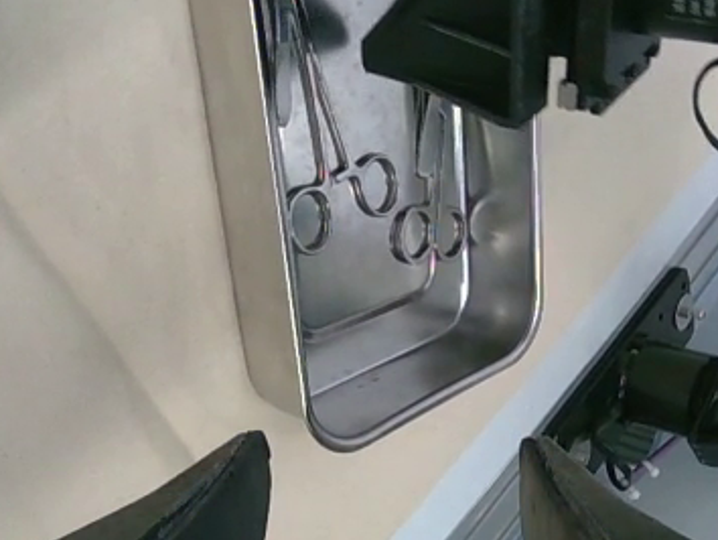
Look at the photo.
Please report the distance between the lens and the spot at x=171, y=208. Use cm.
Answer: 29.9 cm
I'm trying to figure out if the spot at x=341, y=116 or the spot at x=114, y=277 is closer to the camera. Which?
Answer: the spot at x=114, y=277
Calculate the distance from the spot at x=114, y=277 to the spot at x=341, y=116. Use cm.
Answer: 12.0 cm
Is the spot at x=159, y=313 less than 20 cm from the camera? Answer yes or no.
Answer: no
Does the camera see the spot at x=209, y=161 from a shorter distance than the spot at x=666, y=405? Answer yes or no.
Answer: yes
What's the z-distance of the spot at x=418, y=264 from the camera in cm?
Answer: 39.6 cm
